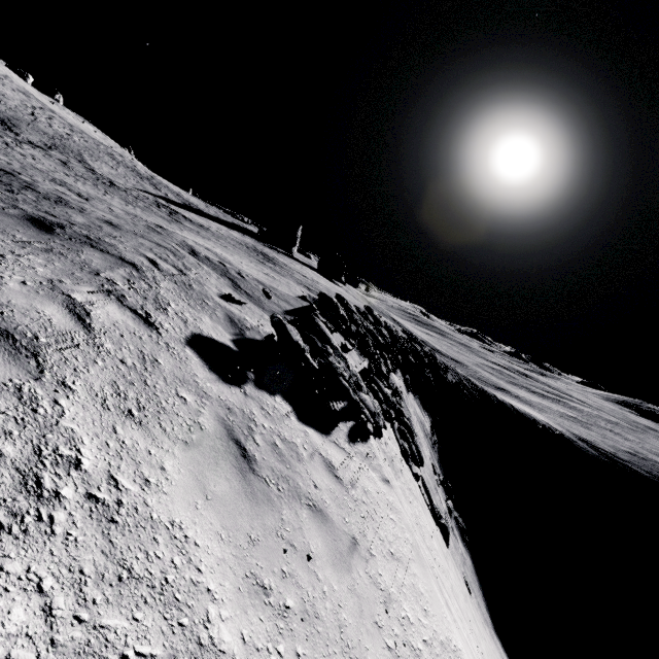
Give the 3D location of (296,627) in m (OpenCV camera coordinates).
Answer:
(-0.31, 2.74, 3.02)

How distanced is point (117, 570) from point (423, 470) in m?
18.2

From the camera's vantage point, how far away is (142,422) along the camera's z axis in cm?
336

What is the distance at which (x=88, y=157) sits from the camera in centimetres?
3381

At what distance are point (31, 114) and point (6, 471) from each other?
5029 centimetres

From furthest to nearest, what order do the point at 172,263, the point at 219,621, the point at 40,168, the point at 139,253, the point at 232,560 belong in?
the point at 40,168 → the point at 172,263 → the point at 139,253 → the point at 232,560 → the point at 219,621

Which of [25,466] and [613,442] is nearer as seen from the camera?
[25,466]

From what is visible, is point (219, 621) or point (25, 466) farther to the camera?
point (219, 621)

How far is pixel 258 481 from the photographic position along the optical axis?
4086 mm

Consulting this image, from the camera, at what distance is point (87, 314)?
12.9 feet

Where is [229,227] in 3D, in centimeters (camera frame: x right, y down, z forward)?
(-1415, -1444, 4644)

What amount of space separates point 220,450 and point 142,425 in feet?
3.28

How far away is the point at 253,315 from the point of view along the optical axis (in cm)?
978

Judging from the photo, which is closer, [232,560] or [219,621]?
[219,621]

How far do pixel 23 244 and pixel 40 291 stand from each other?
1.88 metres

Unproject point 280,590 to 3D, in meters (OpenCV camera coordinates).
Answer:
(-0.47, 2.53, 3.19)

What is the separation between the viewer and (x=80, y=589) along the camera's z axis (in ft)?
6.23

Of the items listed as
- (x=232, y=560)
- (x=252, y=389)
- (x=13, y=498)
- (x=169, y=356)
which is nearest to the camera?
(x=13, y=498)

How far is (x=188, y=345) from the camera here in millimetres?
5305

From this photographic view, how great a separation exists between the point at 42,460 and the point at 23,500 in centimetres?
32

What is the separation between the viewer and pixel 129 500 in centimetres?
258

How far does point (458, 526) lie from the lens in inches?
829

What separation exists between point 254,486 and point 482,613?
20.2 meters
